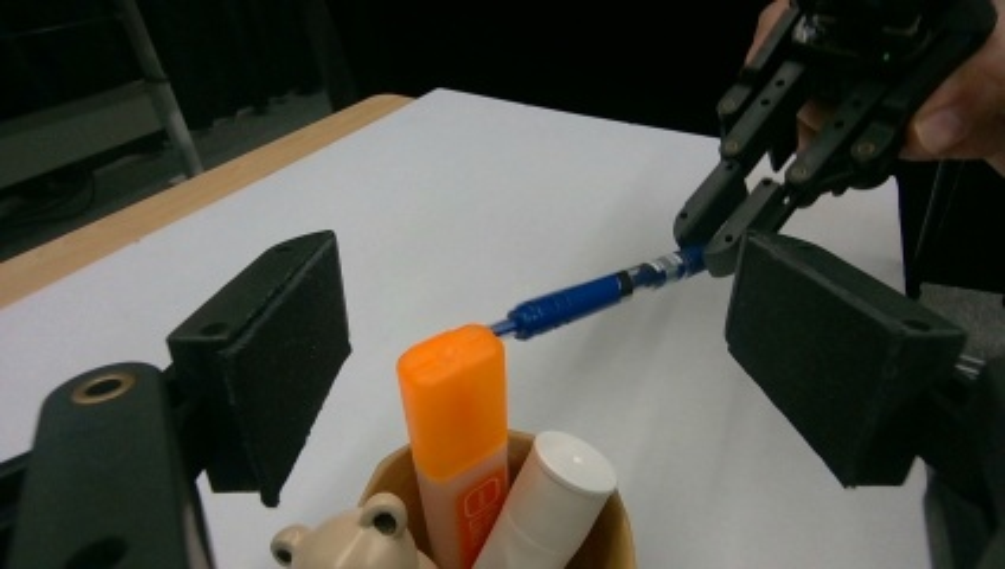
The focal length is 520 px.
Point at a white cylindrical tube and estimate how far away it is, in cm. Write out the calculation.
Location: (567, 480)
Endpoints: (510, 495), (589, 532)
Size in the image = √((589 − 510)² + (532 − 495)²) = 87 px
Physical size ≈ 2.3 cm
Distance = focal length × physical size / size in the image = 520 × 2.3 / 87 = 13.7 cm
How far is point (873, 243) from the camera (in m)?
0.376
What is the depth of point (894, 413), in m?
0.072
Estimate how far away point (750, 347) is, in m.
0.100
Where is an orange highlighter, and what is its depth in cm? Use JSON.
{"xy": [451, 368], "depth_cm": 12.1}
